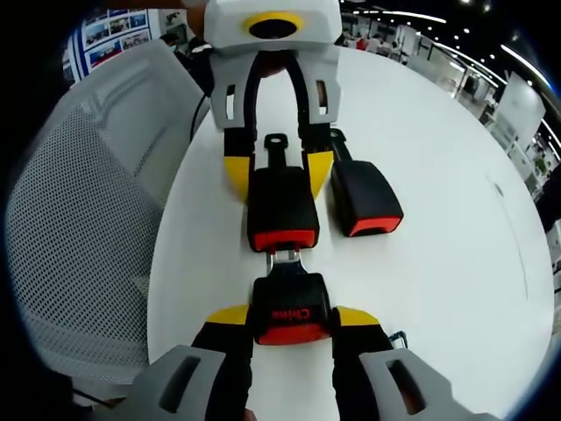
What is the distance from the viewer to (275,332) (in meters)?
0.10

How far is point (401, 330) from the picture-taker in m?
0.12

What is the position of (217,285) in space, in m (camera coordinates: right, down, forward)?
(-0.056, 0.056, 0.138)

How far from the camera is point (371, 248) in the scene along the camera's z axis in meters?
0.15

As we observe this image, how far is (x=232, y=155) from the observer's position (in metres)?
0.14

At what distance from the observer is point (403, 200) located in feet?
0.60

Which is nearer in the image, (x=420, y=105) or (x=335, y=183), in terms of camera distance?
(x=335, y=183)

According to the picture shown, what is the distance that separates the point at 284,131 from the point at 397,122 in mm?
227

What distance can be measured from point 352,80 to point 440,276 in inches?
20.08

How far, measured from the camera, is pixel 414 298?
0.420 ft

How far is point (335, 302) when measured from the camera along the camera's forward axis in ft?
0.43

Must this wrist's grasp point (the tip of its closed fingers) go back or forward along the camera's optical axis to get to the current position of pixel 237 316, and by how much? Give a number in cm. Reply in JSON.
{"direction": "back", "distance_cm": 3.8}

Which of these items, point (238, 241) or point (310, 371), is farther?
point (238, 241)

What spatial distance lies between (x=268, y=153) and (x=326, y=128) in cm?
8.8

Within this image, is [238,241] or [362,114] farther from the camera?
[362,114]

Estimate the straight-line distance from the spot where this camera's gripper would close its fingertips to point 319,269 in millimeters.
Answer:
36

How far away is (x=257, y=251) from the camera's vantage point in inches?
5.72

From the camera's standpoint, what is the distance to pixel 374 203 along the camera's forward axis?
14.1 cm

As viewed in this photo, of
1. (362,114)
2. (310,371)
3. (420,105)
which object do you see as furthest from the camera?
(420,105)

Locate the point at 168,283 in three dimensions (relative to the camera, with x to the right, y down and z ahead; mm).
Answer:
(-106, 60, 136)

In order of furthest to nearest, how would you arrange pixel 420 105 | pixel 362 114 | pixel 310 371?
pixel 420 105
pixel 362 114
pixel 310 371

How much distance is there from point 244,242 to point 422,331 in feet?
0.61

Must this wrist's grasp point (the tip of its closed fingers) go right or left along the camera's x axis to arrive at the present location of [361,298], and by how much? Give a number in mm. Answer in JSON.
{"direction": "right", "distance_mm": 57}

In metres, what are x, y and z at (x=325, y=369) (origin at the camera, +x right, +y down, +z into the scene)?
(0.030, 0.116, 0.104)

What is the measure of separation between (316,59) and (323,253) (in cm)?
15.8

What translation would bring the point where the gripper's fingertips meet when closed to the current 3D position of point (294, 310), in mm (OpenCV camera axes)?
(1, -4, -22)

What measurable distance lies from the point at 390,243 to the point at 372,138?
0.17 metres
